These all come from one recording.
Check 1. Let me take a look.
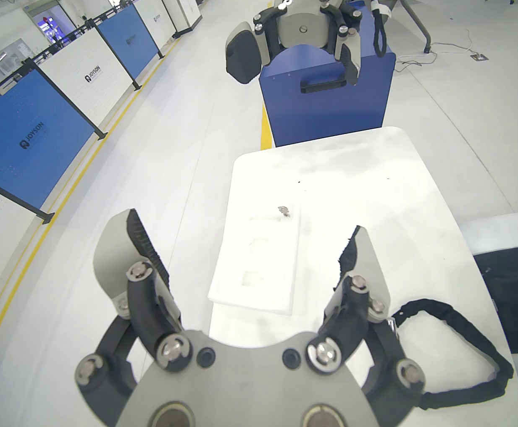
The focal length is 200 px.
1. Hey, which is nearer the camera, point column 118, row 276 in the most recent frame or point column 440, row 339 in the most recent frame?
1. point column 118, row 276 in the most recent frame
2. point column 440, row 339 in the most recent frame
1
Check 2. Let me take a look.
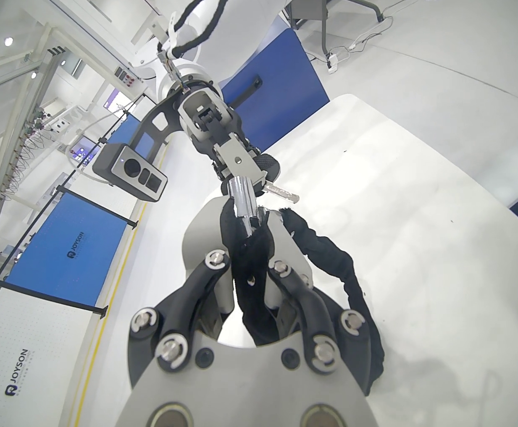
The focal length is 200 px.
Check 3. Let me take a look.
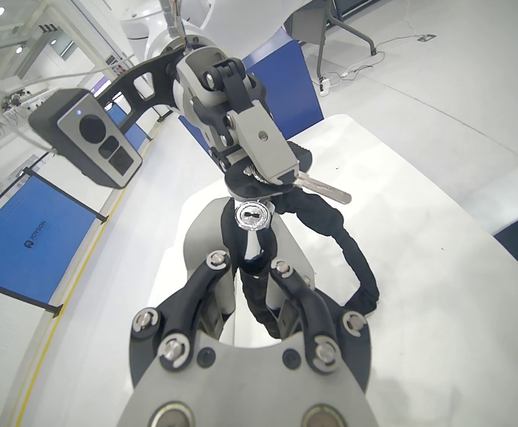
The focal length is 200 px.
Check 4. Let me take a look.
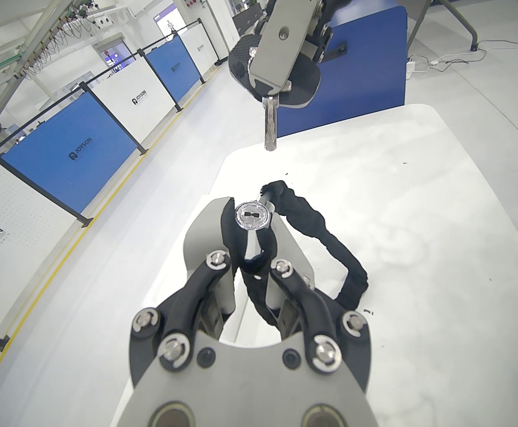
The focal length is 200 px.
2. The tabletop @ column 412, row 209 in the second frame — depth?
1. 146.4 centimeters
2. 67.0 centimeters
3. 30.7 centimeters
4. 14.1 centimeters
3
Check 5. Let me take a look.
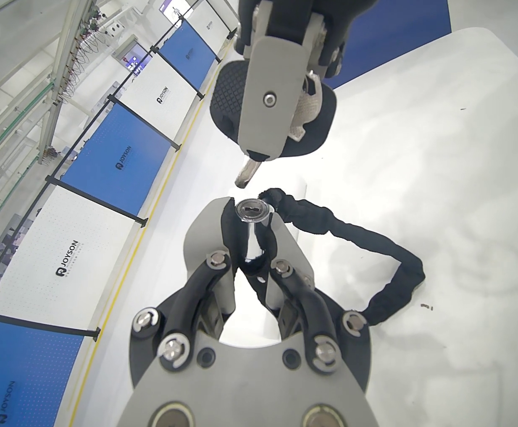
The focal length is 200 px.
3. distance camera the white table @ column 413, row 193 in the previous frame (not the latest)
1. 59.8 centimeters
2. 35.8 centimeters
2
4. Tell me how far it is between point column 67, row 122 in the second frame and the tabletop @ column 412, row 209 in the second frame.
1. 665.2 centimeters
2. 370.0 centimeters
1
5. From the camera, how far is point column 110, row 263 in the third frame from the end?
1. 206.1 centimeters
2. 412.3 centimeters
1
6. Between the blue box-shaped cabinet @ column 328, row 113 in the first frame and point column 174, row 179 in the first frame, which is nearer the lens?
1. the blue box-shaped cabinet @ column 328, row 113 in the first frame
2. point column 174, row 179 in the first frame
1
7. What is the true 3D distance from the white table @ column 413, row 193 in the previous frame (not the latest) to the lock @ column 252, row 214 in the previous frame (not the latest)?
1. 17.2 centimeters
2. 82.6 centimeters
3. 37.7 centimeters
3
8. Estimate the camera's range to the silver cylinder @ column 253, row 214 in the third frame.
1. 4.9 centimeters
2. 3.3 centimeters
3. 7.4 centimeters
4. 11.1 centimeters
4
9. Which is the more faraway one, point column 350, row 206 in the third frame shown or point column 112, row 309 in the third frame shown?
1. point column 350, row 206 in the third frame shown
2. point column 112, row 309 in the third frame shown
2
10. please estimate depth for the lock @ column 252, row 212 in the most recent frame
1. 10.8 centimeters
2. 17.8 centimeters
1
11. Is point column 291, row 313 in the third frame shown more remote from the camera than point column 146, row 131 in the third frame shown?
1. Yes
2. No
2
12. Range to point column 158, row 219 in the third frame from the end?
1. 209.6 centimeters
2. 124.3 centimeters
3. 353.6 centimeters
1
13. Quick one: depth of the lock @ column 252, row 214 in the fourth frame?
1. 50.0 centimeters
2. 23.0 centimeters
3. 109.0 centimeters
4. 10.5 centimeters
4
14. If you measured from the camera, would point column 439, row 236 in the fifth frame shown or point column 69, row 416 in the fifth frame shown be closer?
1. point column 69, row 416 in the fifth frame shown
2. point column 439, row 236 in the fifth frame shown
2
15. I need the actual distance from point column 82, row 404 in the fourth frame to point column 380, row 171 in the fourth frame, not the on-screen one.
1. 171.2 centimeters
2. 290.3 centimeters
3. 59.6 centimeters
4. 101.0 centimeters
1
